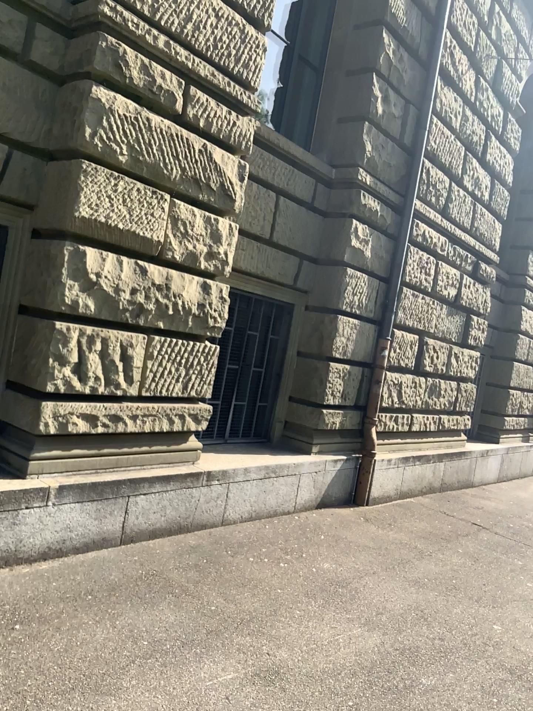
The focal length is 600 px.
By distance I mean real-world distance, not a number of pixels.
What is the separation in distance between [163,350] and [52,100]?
1.84 meters

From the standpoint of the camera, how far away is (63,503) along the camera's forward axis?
3807mm

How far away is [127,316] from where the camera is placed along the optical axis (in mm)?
4156

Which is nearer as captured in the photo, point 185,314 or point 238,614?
point 238,614

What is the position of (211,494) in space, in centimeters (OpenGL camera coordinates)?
(-45, -120, -486)

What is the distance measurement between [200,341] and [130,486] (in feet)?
4.08

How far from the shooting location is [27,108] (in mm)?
3783

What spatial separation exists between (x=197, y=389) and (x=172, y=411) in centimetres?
31

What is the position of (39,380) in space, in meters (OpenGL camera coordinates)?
(-1.49, -0.21, -3.90)

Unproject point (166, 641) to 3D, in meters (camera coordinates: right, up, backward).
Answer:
(-0.51, -1.52, -3.08)

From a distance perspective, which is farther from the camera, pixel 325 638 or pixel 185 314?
pixel 185 314

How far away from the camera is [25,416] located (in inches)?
152

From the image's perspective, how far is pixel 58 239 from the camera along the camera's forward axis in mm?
3865

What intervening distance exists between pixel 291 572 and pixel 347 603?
478 millimetres

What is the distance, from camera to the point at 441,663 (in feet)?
11.4

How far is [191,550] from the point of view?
4.34m

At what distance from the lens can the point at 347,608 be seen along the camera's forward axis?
399 cm

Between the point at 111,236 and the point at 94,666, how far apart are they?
99.7 inches

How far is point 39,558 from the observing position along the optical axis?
373cm

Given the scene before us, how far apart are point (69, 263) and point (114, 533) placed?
6.15 feet
